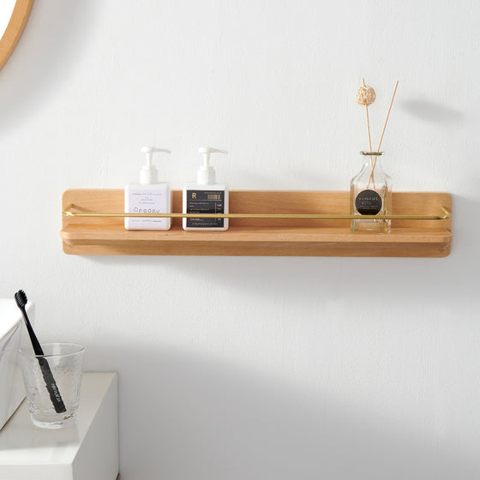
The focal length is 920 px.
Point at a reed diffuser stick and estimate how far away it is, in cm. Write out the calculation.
Position in the image: (368, 126)
Edge pixels: (363, 78), (374, 187)
Size in pixels = √((374 − 363)² + (187 − 78)²) = 110 px
True size ≈ 16.0 cm
Distance = focal length × true size ÷ size in pixels = 920 × 16.0 ÷ 110 = 133.8 cm
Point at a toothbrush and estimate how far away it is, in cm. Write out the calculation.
Position in the image: (41, 359)
Edge pixels: (17, 291), (61, 412)
Size in pixels = √((61 − 17)² + (412 − 291)²) = 129 px
True size ≈ 17.6 cm
Distance = focal length × true size ÷ size in pixels = 920 × 17.6 ÷ 129 = 125.5 cm
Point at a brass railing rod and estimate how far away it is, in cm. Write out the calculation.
Position in the image: (274, 215)
Edge pixels: (62, 212), (449, 215)
Size in pixels = √((449 − 62)² + (215 − 212)²) = 387 px
True size ≈ 57.8 cm
Distance = focal length × true size ÷ size in pixels = 920 × 57.8 ÷ 387 = 137.4 cm
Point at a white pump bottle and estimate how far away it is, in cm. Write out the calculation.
Position in the image: (148, 196)
Edge pixels: (146, 229), (152, 147)
Size in pixels = √((152 − 146)² + (229 − 147)²) = 82 px
True size ≈ 12.1 cm
Distance = focal length × true size ÷ size in pixels = 920 × 12.1 ÷ 82 = 135.8 cm
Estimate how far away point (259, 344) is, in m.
1.443
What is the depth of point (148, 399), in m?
1.455
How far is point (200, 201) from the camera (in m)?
1.338
